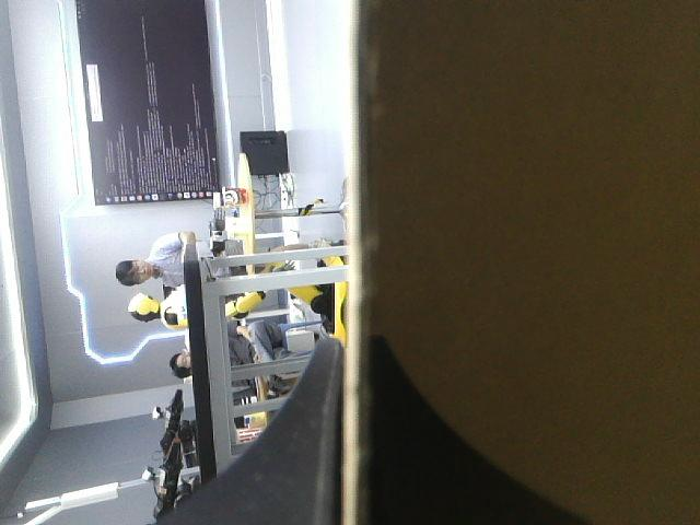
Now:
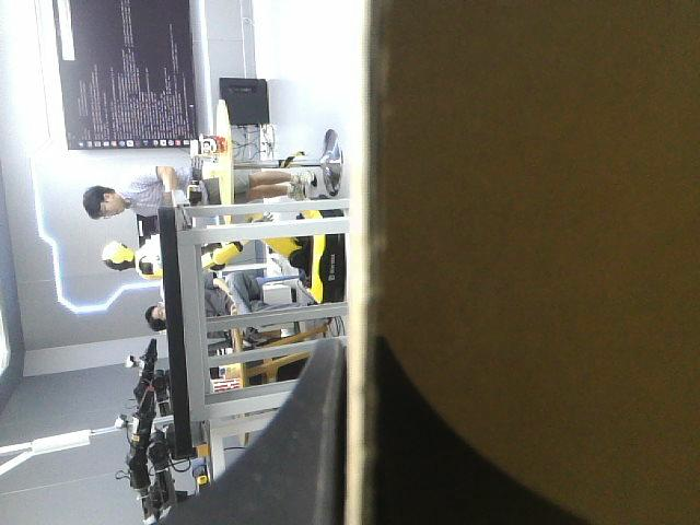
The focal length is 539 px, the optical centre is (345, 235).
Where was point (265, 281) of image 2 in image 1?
[288, 327]
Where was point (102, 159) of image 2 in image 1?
[128, 212]
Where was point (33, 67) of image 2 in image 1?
[64, 128]
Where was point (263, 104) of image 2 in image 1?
[282, 154]
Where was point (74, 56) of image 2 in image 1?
[102, 117]
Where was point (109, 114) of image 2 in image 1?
[135, 170]
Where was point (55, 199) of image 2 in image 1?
[83, 253]
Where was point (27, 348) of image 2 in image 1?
[55, 400]
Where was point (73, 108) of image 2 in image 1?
[102, 166]
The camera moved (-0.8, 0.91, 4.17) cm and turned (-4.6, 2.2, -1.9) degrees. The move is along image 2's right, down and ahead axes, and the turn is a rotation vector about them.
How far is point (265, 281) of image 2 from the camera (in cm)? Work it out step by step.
In image 1: (288, 327)
Lens distortion: small
Without the rotation = (288, 327) rotated by (4.6, -2.2, 1.9) degrees = (265, 281)
Disparity in x = 265 - 265 = 0 px, too small to triangulate
Depth ≈ 470.3 cm
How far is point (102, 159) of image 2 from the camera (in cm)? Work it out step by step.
In image 1: (128, 212)
Lens distortion: small
Without the rotation = (128, 212) rotated by (4.6, -2.2, 1.9) degrees = (103, 160)
Disparity in x = 103 - 102 = 1 px, too small to triangulate
Depth ≈ 526.4 cm
